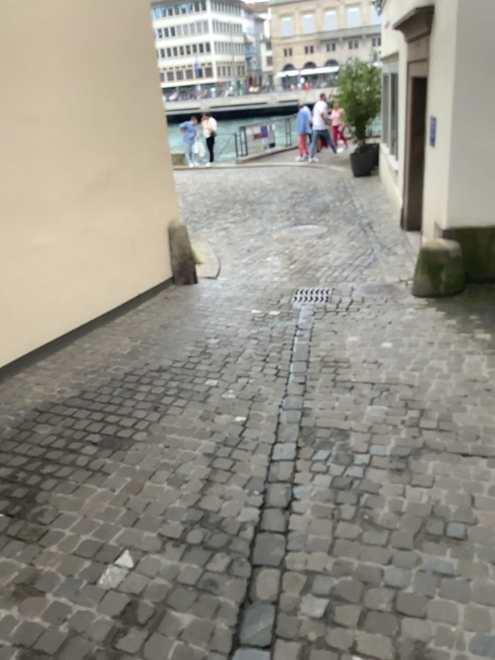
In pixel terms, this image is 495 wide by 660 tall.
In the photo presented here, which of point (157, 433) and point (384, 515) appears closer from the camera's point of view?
point (384, 515)

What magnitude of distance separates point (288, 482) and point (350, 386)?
105 centimetres

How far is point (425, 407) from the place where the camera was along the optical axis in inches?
122

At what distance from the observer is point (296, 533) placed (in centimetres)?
223

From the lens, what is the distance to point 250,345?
165 inches

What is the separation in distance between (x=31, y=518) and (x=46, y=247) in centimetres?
228

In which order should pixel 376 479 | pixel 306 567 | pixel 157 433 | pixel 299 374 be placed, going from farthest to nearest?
pixel 299 374 → pixel 157 433 → pixel 376 479 → pixel 306 567

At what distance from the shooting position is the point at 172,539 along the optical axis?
224 cm

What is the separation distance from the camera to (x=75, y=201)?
4359 millimetres

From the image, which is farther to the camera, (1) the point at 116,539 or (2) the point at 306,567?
(1) the point at 116,539

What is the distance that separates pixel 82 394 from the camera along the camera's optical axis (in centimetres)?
354

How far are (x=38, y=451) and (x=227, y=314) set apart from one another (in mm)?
2330

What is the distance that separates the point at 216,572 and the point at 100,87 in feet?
13.5

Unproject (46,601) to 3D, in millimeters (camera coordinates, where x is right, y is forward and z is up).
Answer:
(-725, 1962, -1008)

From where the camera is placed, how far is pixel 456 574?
192cm

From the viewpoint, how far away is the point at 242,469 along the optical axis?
2691 millimetres

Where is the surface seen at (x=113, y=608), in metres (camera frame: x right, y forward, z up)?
(-0.47, 1.92, -1.01)

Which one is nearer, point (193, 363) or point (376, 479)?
point (376, 479)

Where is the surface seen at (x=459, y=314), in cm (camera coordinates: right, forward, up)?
(174, 443, 7)

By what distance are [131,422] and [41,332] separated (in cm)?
141

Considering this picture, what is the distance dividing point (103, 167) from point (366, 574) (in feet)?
12.9

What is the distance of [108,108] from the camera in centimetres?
479

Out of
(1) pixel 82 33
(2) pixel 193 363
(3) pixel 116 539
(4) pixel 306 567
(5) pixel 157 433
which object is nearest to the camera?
(4) pixel 306 567
